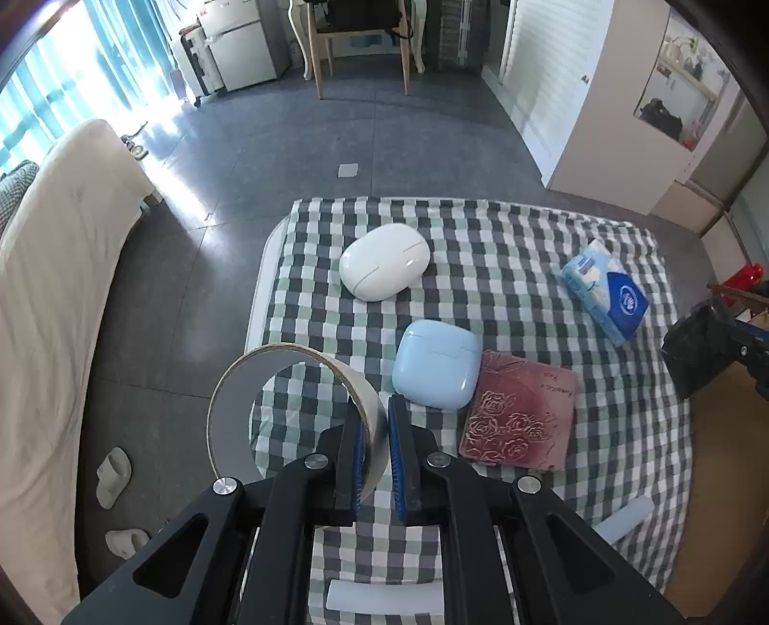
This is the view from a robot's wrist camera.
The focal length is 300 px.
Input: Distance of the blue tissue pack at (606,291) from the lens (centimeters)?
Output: Approx. 16.4 cm.
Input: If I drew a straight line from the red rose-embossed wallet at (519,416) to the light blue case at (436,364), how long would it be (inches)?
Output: Approx. 2.4 in.
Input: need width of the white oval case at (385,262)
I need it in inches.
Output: Approx. 2.4 in.
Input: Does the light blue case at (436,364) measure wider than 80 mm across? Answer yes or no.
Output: No.
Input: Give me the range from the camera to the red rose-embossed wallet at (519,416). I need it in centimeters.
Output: Approx. 15.5 cm.
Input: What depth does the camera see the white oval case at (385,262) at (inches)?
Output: Approx. 7.2 in.
